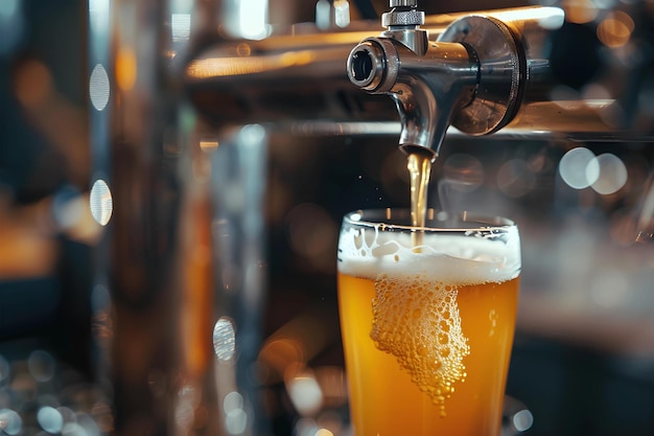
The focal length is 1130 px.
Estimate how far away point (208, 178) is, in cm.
73.1
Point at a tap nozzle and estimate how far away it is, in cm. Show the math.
Location: (441, 75)
Edges: (347, 61), (518, 86)
Span in pixels = sqrt((518 - 347)^2 + (86 - 61)^2) = 173 px
Real span ≈ 7.8 cm
Depth = focal length * real span / span in pixels = 1130 * 7.8 / 173 = 50.9 cm
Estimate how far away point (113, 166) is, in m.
0.698
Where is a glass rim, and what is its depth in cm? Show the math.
Location: (433, 215)
Edges: (343, 218), (516, 226)
Span in pixels = sqrt((516 - 343)^2 + (226 - 218)^2) = 173 px
Real span ≈ 9.3 cm
Depth = focal length * real span / span in pixels = 1130 * 9.3 / 173 = 60.7 cm
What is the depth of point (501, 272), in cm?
57.2
